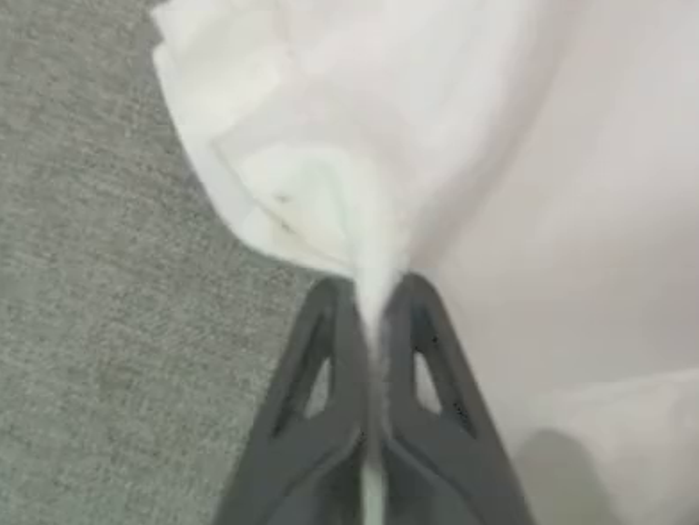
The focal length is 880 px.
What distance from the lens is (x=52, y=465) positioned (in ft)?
0.44

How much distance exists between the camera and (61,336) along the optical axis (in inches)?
5.33

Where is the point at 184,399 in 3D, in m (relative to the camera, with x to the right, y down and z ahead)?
(-0.024, 0.020, 0.135)

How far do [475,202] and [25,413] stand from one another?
0.07 meters

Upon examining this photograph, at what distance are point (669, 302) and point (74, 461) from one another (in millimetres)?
88

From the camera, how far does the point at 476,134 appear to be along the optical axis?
0.12m

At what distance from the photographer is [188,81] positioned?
4.85 inches

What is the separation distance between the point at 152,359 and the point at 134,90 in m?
0.04

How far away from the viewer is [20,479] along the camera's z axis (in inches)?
5.25

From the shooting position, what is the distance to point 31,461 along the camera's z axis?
0.13m

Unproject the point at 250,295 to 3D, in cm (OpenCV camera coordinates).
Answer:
(-1.5, 0.5, 13.7)

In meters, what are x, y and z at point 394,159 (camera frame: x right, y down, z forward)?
(0.006, -0.013, 0.113)

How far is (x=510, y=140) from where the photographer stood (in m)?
0.12

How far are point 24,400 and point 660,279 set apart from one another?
92 millimetres

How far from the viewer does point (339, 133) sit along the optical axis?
0.11 metres

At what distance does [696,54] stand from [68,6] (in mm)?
98

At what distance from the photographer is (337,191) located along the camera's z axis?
0.361ft
